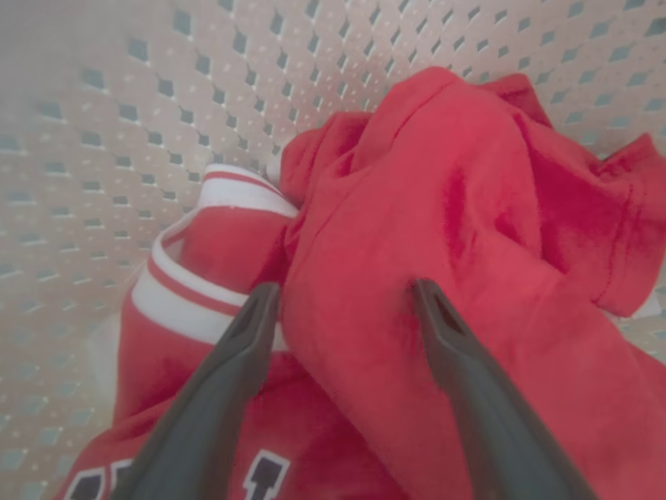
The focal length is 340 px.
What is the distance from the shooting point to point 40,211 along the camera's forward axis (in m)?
0.121

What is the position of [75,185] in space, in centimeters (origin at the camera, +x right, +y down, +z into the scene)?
(-9.2, -2.3, 12.6)

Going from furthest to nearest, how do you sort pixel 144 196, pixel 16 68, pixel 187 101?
pixel 144 196 → pixel 187 101 → pixel 16 68

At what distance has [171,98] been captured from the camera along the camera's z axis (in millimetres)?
127

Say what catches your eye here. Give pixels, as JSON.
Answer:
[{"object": "plain red garment", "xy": [464, 208]}, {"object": "jersey", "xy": [208, 257]}]

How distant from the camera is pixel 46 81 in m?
0.093

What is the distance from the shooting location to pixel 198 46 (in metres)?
0.116

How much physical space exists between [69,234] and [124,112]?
0.180ft

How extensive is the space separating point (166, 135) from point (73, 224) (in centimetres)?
5.0

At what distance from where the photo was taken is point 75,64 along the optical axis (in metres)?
0.095

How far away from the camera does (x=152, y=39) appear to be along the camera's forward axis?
0.104 metres

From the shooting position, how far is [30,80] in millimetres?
89

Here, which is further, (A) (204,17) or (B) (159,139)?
(B) (159,139)

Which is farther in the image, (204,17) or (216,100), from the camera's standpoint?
(216,100)

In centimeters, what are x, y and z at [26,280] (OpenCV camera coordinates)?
(-11.6, 1.2, 13.0)

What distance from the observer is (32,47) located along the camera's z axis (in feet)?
0.276

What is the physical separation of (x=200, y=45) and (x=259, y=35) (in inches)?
0.87
